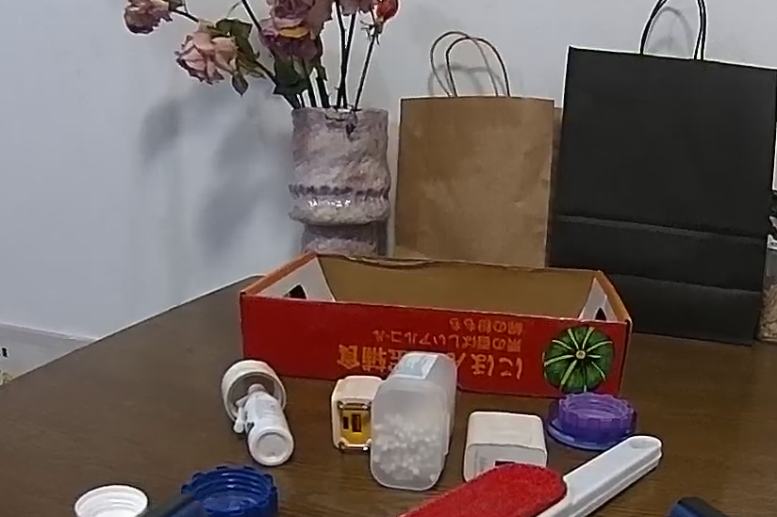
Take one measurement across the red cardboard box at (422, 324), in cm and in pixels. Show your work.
Real size ~ 32.5 cm
Edge pixels: (240, 313), (628, 337)
Apparent size = sqrt((628 - 240)**2 + (337 - 313)**2) = 389 px
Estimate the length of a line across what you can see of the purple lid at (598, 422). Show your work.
Real size ~ 6.4 cm
Edge pixels: (548, 415), (634, 427)
Apparent size = sqrt((634 - 548)**2 + (427 - 415)**2) = 87 px
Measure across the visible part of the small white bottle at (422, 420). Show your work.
Real size ~ 4.8 cm
Edge pixels: (371, 415), (451, 424)
Apparent size = sqrt((451 - 371)**2 + (424 - 415)**2) = 81 px
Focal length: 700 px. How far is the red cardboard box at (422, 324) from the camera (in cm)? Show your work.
Depth = focal length * real size / apparent size = 700 * 32.5 / 389 = 58.5 cm
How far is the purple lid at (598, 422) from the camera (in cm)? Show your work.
Depth = focal length * real size / apparent size = 700 * 6.4 / 87 = 51.5 cm
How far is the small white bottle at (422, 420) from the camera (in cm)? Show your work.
Depth = focal length * real size / apparent size = 700 * 4.8 / 81 = 41.5 cm
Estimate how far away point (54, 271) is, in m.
1.15
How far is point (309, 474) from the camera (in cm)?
43.3
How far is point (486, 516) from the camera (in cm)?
33.7
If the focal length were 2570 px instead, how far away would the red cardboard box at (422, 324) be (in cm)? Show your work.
Depth = focal length * real size / apparent size = 2570 * 32.5 / 389 = 214.7 cm
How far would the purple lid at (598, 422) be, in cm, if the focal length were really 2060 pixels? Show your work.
Depth = focal length * real size / apparent size = 2060 * 6.4 / 87 = 151.5 cm
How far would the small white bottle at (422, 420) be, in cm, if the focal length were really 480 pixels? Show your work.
Depth = focal length * real size / apparent size = 480 * 4.8 / 81 = 28.4 cm
